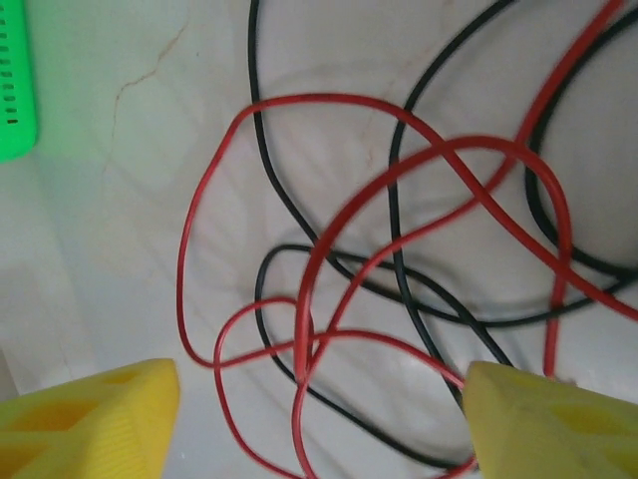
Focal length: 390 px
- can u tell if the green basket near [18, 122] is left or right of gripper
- Left, judging by the image.
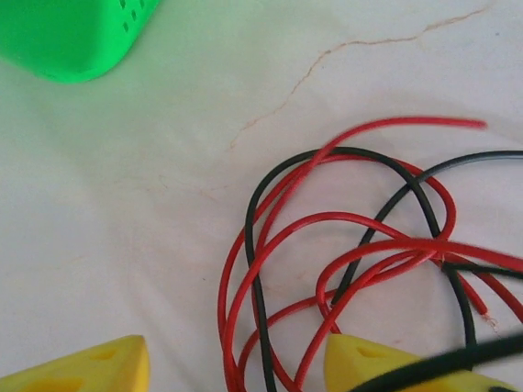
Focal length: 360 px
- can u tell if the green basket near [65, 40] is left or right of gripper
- Left, judging by the image.
